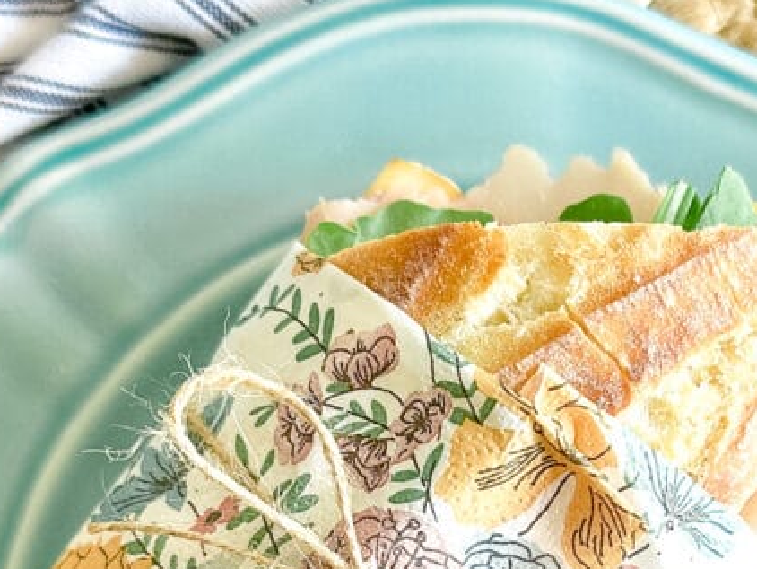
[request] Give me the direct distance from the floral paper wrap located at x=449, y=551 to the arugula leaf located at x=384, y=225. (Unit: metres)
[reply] Roughly 0.080 m.
